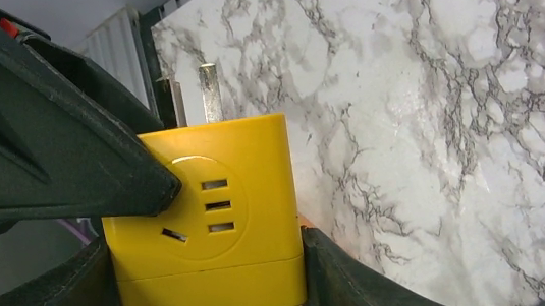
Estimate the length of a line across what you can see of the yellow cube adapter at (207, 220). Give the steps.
Physical size: about 5.7 cm
Edge pixels: (105, 234), (295, 208)
Apparent size = sqrt((295 - 105)^2 + (234 - 208)^2) = 192 px
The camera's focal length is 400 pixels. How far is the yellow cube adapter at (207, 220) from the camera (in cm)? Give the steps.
Depth = focal length * physical size / apparent size = 400 * 5.7 / 192 = 11.9 cm
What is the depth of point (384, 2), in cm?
42.3
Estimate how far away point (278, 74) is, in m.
0.47
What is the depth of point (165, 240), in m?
0.12
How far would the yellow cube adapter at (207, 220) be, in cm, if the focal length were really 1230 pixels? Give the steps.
Depth = focal length * physical size / apparent size = 1230 * 5.7 / 192 = 36.5 cm
